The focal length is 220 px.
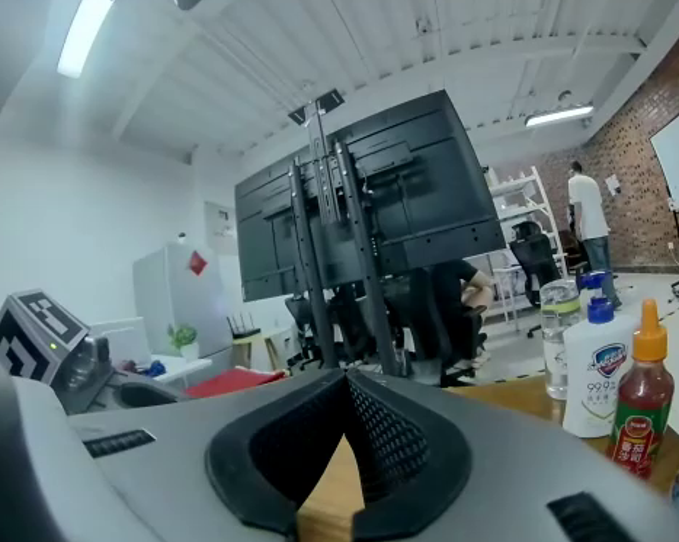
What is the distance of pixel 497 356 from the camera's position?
5.826 feet

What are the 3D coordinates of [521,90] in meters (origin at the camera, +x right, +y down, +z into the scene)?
(2.516, -2.478, 1.921)

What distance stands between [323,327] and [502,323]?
9.682 ft

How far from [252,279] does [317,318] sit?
49.9 cm

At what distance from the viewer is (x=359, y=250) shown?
69.9 centimetres

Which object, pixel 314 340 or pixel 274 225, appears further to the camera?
pixel 314 340

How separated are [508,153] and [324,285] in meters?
4.295

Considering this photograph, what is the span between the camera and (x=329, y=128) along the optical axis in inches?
92.27

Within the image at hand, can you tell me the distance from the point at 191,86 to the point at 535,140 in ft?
17.012

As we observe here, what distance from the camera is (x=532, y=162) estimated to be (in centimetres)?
289.0

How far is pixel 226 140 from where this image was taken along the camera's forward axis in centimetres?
227.6

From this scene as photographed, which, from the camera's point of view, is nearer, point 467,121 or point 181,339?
point 181,339

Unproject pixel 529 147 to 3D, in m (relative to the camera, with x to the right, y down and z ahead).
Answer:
(3.446, -2.203, 2.839)

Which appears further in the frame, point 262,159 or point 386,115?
point 262,159

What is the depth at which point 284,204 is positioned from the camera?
35.26 inches

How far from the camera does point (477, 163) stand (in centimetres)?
67.4

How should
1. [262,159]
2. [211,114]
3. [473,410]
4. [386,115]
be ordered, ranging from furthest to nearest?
[262,159]
[211,114]
[386,115]
[473,410]

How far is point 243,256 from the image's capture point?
1141 mm

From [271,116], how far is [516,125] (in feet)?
12.560

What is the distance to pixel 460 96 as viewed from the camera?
213.2cm

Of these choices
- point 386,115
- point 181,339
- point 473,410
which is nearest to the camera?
point 473,410

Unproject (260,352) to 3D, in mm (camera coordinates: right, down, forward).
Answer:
(-871, 908, 2317)

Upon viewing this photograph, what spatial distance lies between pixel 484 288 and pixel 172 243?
7.674ft
